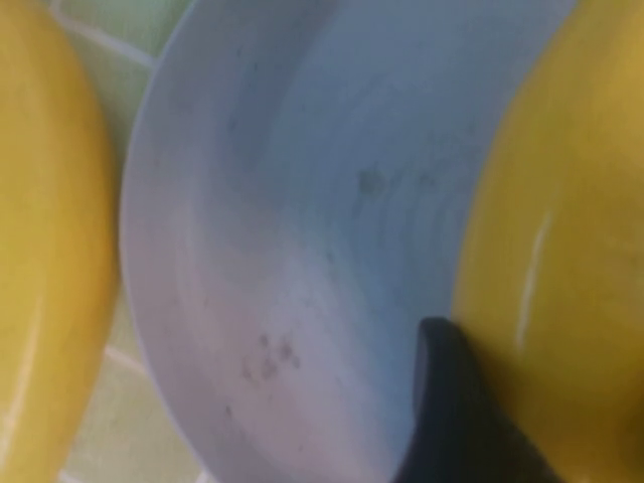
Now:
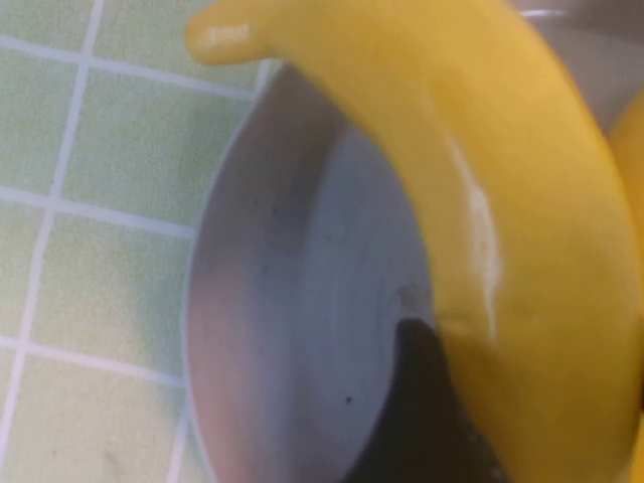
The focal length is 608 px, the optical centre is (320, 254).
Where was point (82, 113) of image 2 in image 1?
out of view
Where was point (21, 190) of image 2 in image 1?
out of view
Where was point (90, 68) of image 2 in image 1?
out of view
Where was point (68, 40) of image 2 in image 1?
out of view
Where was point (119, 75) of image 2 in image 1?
out of view
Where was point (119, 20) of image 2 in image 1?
out of view
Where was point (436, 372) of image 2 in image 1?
on the gripper
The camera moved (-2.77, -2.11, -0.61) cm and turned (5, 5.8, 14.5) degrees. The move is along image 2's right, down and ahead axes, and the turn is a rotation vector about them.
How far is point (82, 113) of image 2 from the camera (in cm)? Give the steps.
In image 1: out of view, so can't triangulate
Depth ≈ 19.7 cm
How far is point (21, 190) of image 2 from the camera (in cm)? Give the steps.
In image 1: out of view, so can't triangulate
Depth ≈ 19.6 cm
